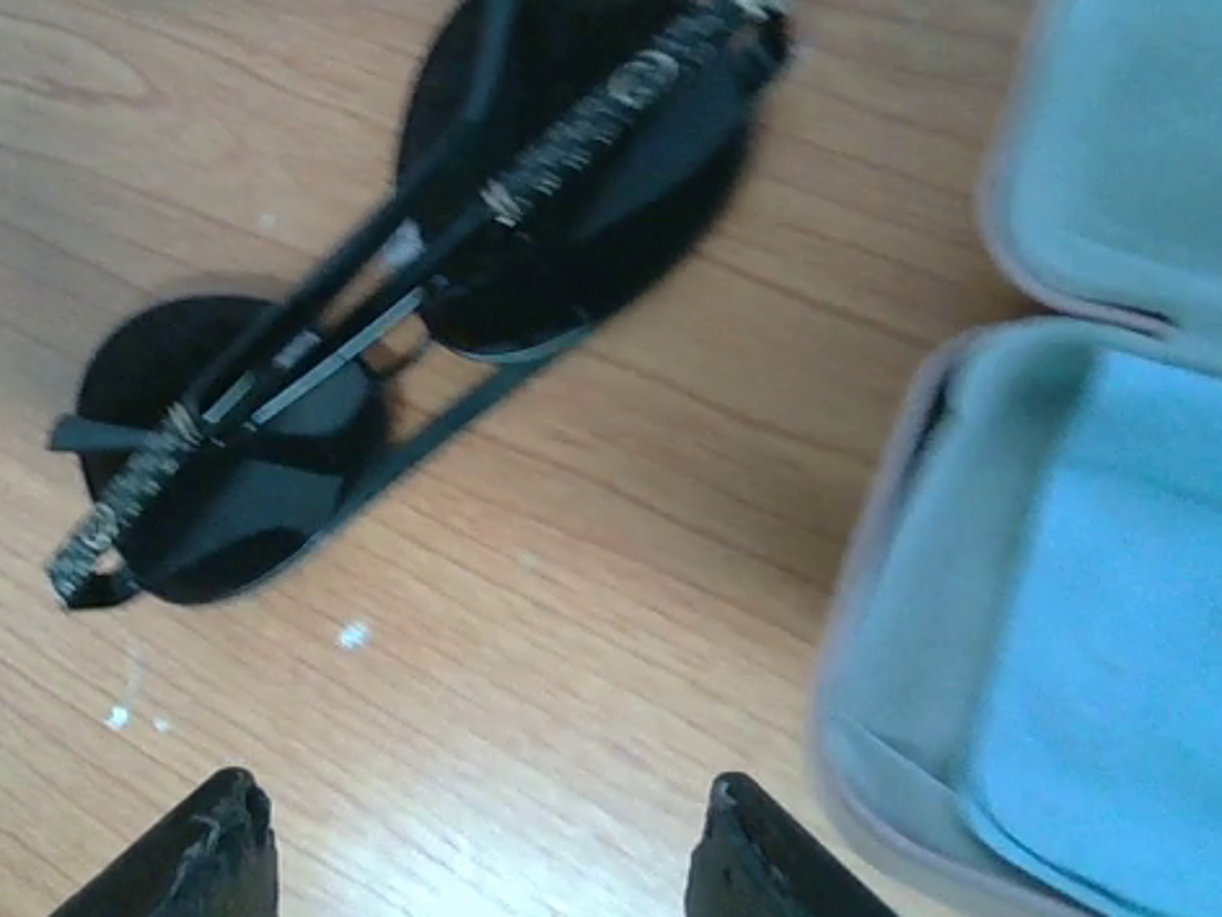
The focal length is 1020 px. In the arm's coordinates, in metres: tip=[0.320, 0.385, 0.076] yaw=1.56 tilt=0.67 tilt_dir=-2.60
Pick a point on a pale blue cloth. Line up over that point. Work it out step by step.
Pale blue cloth: pixel (1166, 679)
Going straight down, the gripper lands at: (647, 710)
Error right in the image ≈ 0.063 m
Error up in the image ≈ 0.010 m
Image right, in the arm's axes = (cos(yaw), sin(yaw)) = (cos(1.56), sin(1.56)) = (0.011, 1.000)
Image up, in the arm's axes = (-sin(yaw), cos(yaw)) = (-1.000, 0.011)
Move = error right * image right + error up * image up = 0.063 * (0.011, 1.000) + 0.010 * (-1.000, 0.011) = (-0.009, 0.063) m
New position = tip + move = (0.320, 0.385) + (-0.009, 0.063) = (0.311, 0.448) m
Length of the move = sqrt((-0.009)^2 + 0.063^2) = 0.064 m
Lined up already (within 0.02 m)? 0.064 >= 0.02, so no
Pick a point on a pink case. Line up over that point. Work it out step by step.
Pink case: pixel (899, 630)
Going straight down, the gripper lands at: (647, 710)
Error right in the image ≈ 0.036 m
Error up in the image ≈ 0.015 m
Image right, in the arm's axes = (cos(yaw), sin(yaw)) = (cos(1.56), sin(1.56)) = (0.011, 1.000)
Image up, in the arm's axes = (-sin(yaw), cos(yaw)) = (-1.000, 0.011)
Move = error right * image right + error up * image up = 0.036 * (0.011, 1.000) + 0.015 * (-1.000, 0.011) = (-0.015, 0.036) m
New position = tip + move = (0.320, 0.385) + (-0.015, 0.036) = (0.305, 0.421) m
Length of the move = sqrt((-0.015)^2 + 0.036^2) = 0.039 m
Lined up already (within 0.02 m)? 0.039 >= 0.02, so no
